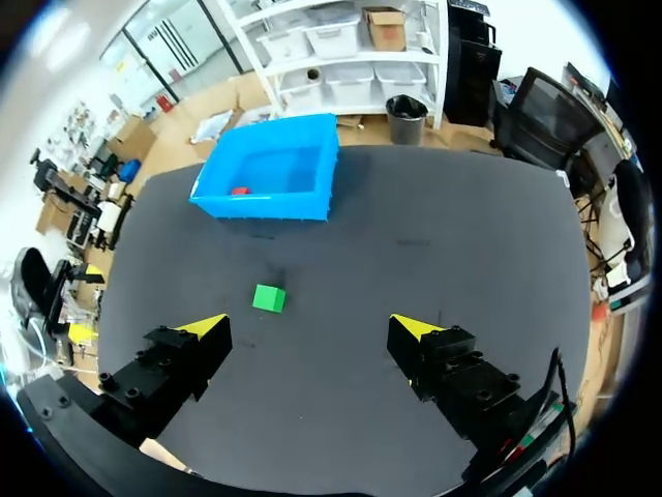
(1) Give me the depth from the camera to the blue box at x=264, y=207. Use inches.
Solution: I'd estimate 11.8in.
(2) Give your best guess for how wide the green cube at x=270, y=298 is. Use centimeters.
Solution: Somewhere near 4.1cm.
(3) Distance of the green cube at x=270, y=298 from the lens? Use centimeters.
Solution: That's 25.8cm.
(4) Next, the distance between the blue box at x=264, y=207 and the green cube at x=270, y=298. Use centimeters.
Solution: Roughly 12.6cm.
